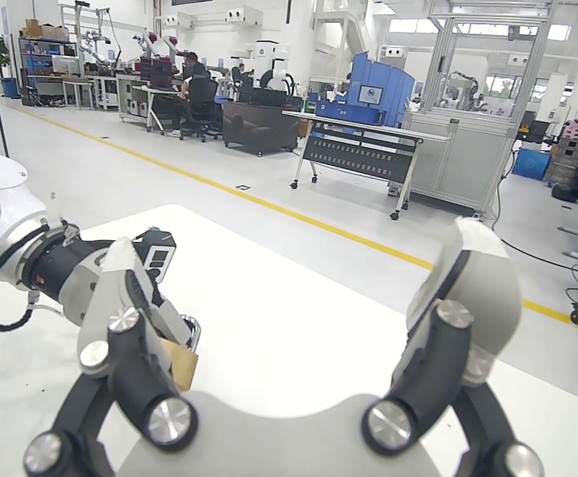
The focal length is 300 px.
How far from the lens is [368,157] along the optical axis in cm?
260.0

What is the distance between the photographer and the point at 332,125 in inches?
109.30

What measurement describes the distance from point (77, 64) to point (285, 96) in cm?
384.5

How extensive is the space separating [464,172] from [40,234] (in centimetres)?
303.4

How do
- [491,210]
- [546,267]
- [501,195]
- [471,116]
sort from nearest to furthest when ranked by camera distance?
[546,267]
[471,116]
[491,210]
[501,195]

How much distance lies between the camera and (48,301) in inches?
17.02

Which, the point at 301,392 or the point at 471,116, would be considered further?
the point at 471,116

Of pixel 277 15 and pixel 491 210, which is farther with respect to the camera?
pixel 277 15

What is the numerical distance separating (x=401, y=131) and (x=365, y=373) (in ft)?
7.819

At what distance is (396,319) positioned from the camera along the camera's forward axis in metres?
0.496

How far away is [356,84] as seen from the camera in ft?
14.465

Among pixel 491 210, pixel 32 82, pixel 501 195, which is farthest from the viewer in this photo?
pixel 32 82

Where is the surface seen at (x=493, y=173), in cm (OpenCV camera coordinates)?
(174.0, -55.6, 252.5)

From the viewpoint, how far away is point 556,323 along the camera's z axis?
158.4cm

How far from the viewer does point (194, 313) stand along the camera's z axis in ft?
1.498

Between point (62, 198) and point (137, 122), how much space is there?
3405 millimetres

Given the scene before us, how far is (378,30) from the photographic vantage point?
564.0 centimetres

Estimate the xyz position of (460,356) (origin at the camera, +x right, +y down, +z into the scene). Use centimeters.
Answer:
(4.1, 2.7, 7.2)

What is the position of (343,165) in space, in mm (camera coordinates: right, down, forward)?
(521, -677, 2723)

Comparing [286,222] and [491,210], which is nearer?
[286,222]

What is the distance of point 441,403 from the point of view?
0.066 m

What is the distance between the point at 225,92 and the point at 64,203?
3.148 meters

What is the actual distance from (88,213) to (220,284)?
2.013 m
